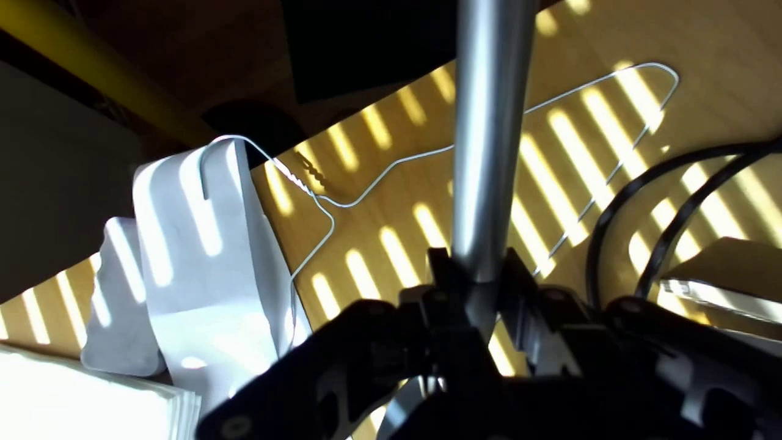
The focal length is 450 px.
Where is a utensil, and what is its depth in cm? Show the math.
Pixel: (492, 122)
Opposite edges: (455, 139), (519, 142)
Apparent span = √((519 − 455)² + (142 − 139)²) = 64 px
Physical span ≈ 1.7 cm
Depth = focal length × physical span ÷ apparent span = 450 × 1.7 ÷ 64 = 12.0 cm
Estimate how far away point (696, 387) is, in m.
0.104
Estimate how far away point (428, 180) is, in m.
0.312
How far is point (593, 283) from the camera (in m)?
0.287
